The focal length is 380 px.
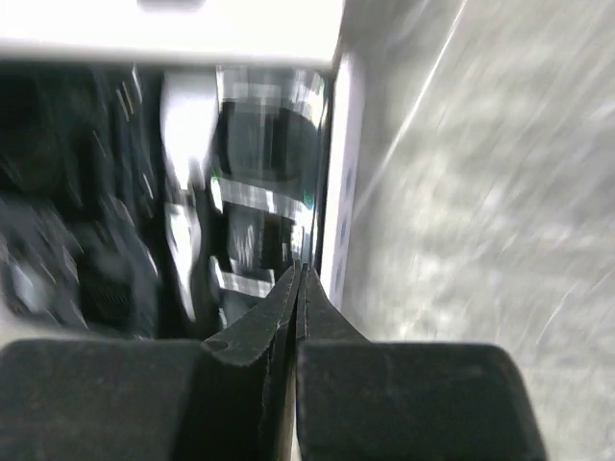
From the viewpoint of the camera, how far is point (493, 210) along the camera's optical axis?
235mm

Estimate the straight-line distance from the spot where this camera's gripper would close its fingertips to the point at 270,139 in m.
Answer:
0.096

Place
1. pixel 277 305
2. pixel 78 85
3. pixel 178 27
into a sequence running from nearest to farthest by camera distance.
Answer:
pixel 277 305, pixel 178 27, pixel 78 85

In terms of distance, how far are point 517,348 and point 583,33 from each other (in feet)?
0.631

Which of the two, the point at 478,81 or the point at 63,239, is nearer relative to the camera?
the point at 478,81

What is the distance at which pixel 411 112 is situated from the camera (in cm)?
23.3

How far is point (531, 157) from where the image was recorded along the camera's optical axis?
0.725ft

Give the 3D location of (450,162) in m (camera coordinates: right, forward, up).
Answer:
(0.084, 0.234, 0.041)

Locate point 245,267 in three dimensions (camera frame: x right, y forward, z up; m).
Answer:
(-0.044, 0.242, -0.025)

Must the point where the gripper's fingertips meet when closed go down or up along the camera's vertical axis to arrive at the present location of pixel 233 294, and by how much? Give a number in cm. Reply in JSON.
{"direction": "down", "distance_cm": 2.5}

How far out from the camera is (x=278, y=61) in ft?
0.639

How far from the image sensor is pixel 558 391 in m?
0.251

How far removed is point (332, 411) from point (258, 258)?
0.692ft

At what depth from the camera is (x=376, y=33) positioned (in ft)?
0.746

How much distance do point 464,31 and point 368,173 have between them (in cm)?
9.8

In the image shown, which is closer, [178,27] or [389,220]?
[178,27]

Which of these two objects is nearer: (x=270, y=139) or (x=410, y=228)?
(x=270, y=139)

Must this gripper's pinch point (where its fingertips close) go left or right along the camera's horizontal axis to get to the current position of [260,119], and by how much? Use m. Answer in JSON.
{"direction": "left", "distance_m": 0.025}

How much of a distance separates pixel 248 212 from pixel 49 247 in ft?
0.538

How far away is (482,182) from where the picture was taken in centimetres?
23.2

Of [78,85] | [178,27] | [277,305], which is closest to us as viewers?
[277,305]

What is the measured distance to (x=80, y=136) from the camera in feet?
0.813

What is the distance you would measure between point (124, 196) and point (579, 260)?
29.1cm

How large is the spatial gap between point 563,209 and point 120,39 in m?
0.278

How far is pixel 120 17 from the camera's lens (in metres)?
0.213

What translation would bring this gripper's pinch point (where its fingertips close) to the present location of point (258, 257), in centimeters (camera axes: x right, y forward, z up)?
(-2.9, 8.8, 0.0)

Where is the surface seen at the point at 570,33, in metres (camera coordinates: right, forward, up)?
(0.138, 0.201, 0.105)
